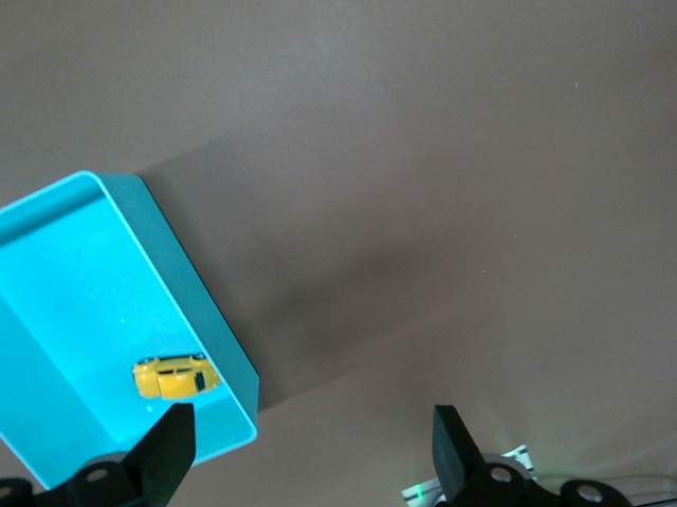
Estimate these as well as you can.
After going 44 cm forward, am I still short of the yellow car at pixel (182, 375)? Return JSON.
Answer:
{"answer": false}
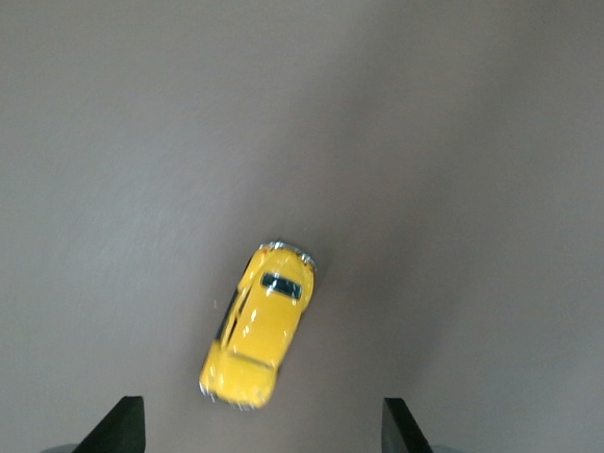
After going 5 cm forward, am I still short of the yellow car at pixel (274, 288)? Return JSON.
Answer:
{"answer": true}
